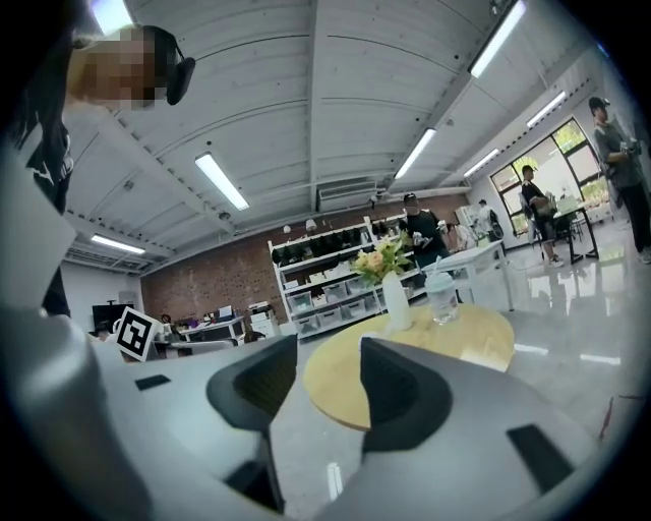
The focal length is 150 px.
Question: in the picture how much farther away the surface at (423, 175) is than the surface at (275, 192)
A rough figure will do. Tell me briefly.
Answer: Around 1.0 metres deeper.

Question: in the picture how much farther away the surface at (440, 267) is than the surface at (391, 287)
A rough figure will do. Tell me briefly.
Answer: Around 0.8 metres deeper.

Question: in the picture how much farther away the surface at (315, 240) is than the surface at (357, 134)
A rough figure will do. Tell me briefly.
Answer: Around 0.9 metres deeper.

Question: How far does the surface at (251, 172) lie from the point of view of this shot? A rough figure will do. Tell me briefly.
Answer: It's about 2.1 metres away.

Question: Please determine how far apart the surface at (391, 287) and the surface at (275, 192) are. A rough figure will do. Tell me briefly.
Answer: roughly 2.7 metres

